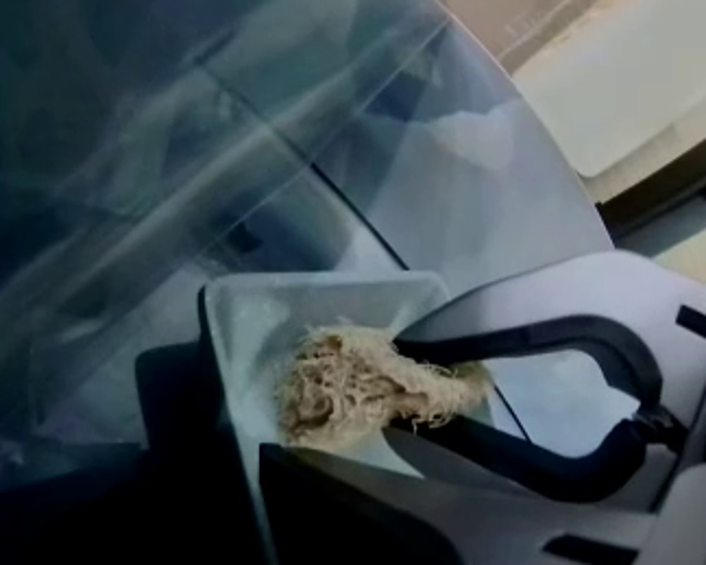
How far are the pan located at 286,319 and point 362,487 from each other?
That's roughly 2.9 inches.
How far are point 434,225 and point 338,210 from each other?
That's roughly 2.7 inches.
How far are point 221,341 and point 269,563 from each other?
That's roughly 2.7 inches.
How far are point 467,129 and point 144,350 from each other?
That's roughly 8.2 inches.
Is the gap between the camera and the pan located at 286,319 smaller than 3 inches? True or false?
False.
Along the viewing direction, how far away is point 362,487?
I'd estimate 2.8 inches.
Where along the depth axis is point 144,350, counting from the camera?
That's 4.0 inches.
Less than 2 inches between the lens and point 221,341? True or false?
False.
